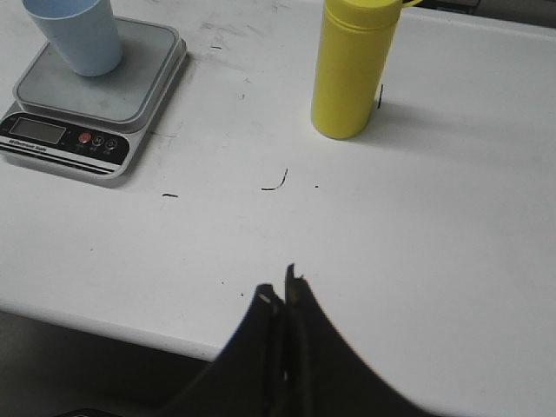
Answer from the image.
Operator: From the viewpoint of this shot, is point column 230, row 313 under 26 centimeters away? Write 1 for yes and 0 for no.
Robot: 0
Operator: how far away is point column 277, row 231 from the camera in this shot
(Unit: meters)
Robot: Around 0.412 meters.
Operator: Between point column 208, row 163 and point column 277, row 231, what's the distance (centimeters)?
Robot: Around 10.6 centimeters.
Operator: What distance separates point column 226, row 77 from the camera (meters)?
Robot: Around 0.507 meters.
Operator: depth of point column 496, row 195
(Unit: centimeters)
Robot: Around 43.4 centimeters.
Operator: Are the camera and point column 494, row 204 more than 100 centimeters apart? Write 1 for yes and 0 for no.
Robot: 0
